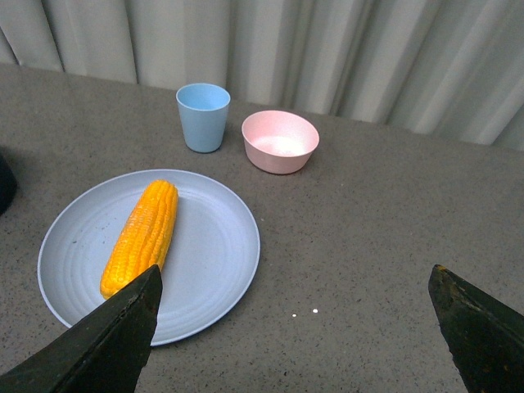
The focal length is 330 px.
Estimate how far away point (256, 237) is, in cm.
37.2
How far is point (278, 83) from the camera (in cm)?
61.8
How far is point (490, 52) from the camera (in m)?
0.566
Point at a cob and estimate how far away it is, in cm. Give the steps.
Pixel: (144, 241)
Edge pixels: (121, 233), (165, 253)
Size in the image = sqrt((165 - 121)^2 + (253 - 233)^2) = 48 px
Physical size: about 4.8 cm
Depth = focal length * physical size / size in the image = 330 * 4.8 / 48 = 33.0 cm
